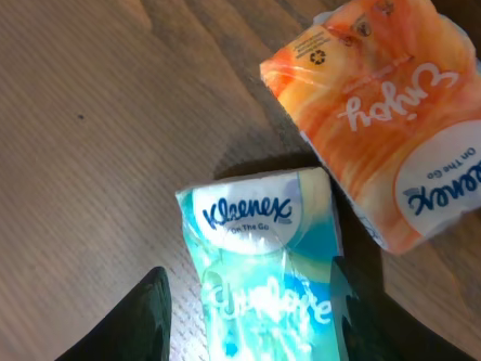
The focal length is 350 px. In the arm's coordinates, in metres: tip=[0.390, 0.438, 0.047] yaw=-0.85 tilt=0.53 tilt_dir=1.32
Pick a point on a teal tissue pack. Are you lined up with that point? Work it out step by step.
Teal tissue pack: pixel (270, 269)
Going straight down, the gripper lands at: (259, 272)
Gap right in the picture ≈ 0.003 m
Gap up in the picture ≈ 0.002 m
Picture right, in the arm's axes = (cos(yaw), sin(yaw)) = (cos(-0.85), sin(-0.85)) = (0.660, -0.751)
Picture up, in the arm's axes = (-sin(yaw), cos(yaw)) = (0.751, 0.660)
Move = gap right × picture right + gap up × picture up = 0.003 × (0.660, -0.751) + 0.002 × (0.751, 0.660) = (0.003, -0.001) m
Goal = tip + move = (0.390, 0.438) + (0.003, -0.001) = (0.393, 0.437) m
Length of the move = √(0.003² + (-0.001)²) = 0.003 m
Lined up (within 0.02 m)? 0.003 < 0.02, so yes
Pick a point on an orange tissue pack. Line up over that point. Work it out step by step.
Orange tissue pack: pixel (412, 112)
Going straight down, the gripper lands at: (259, 272)
Gap right in the picture ≈ 0.044 m
Gap up in the picture ≈ 0.050 m
Picture right, in the arm's axes = (cos(yaw), sin(yaw)) = (cos(-0.85), sin(-0.85)) = (0.660, -0.751)
Picture up, in the arm's axes = (-sin(yaw), cos(yaw)) = (0.751, 0.660)
Move = gap right × picture right + gap up × picture up = 0.044 × (0.660, -0.751) + 0.050 × (0.751, 0.660) = (0.067, 0.000) m
Goal = tip + move = (0.390, 0.438) + (0.067, 0.000) = (0.457, 0.438) m
Length of the move = √(0.067² + 0.000²) = 0.067 m
Lined up before moving (within 0.02 m)? 0.067 ≥ 0.02, so no
